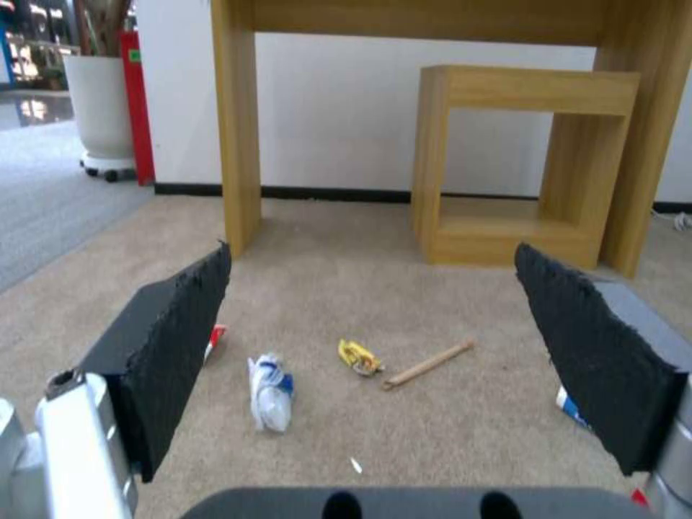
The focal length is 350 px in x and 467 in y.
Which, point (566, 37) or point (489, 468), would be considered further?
point (566, 37)

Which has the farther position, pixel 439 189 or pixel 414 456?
pixel 439 189

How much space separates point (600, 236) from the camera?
3.684 feet

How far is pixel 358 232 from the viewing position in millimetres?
1354

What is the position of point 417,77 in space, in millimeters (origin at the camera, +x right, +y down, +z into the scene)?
(320, -607, 1534)

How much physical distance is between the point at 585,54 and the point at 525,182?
46.5 cm

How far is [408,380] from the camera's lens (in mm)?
700

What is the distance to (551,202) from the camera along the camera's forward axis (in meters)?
1.36

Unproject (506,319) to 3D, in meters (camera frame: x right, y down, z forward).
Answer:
(0.412, 0.113, 0.888)

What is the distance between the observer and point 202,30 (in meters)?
1.47

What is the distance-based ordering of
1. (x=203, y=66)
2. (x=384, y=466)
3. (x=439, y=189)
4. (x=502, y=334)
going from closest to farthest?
(x=384, y=466)
(x=502, y=334)
(x=439, y=189)
(x=203, y=66)

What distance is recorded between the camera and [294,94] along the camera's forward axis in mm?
1546

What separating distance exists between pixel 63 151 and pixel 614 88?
307.3cm

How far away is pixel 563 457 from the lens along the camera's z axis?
0.56 meters

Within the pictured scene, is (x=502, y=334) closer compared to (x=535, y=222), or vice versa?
(x=502, y=334)

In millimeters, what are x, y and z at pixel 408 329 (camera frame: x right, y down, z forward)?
(152, 123, 840)

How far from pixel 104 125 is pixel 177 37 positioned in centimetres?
57.7

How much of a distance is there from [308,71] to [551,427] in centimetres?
134.5

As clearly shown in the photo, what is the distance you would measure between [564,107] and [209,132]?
138.7cm

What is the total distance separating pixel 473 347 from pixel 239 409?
512 mm

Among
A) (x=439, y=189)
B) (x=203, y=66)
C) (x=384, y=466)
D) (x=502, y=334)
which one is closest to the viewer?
(x=384, y=466)

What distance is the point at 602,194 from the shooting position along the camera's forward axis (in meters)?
1.09

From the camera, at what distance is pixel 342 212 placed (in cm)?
154.5
